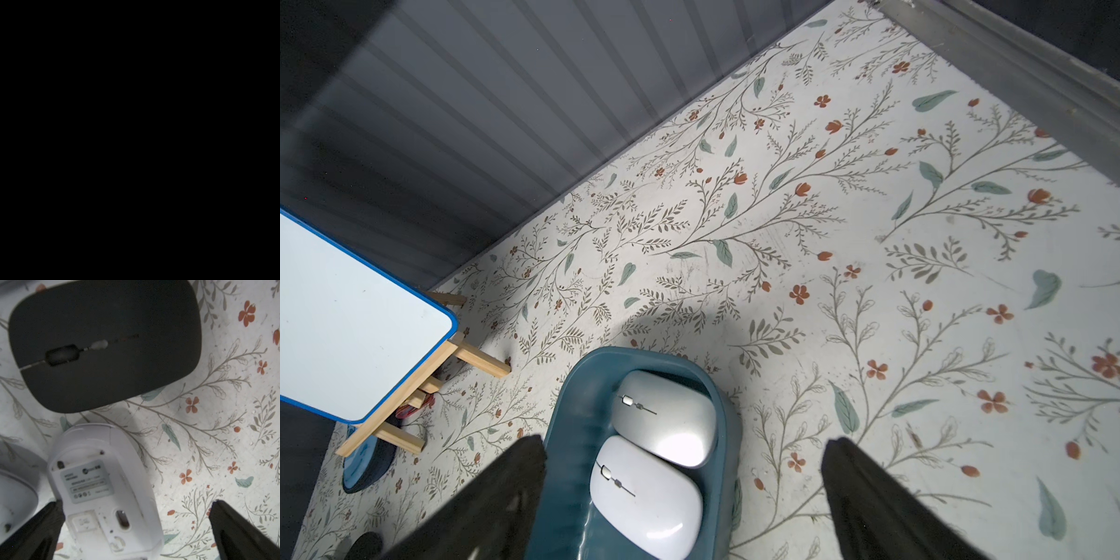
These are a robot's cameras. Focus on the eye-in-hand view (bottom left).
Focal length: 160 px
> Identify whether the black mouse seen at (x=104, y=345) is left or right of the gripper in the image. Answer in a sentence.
To line up with the black mouse seen at (x=104, y=345), the gripper must shift left.
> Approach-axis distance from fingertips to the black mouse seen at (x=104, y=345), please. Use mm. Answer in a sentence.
The forward offset of the black mouse seen at (x=104, y=345) from the gripper's fingertips along the gripper's axis is 24 mm.
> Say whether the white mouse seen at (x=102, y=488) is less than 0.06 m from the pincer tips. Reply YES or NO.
YES
